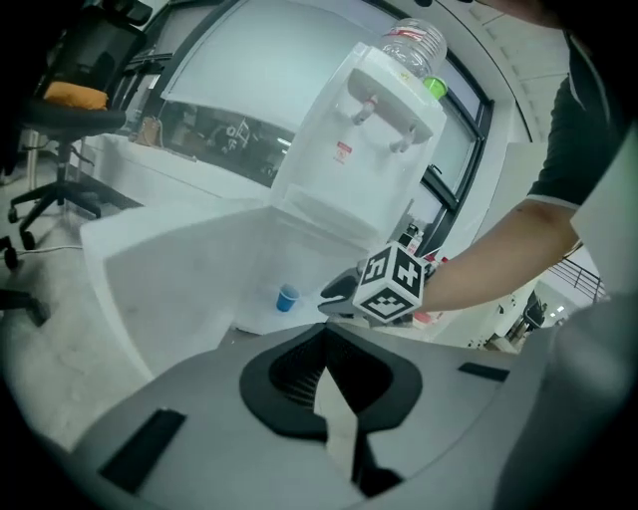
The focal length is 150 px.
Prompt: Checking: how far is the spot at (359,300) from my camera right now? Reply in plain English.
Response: The depth is 19.1cm.

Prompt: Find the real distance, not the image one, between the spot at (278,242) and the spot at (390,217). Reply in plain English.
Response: Approximately 28.0cm.

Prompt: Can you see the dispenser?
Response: yes

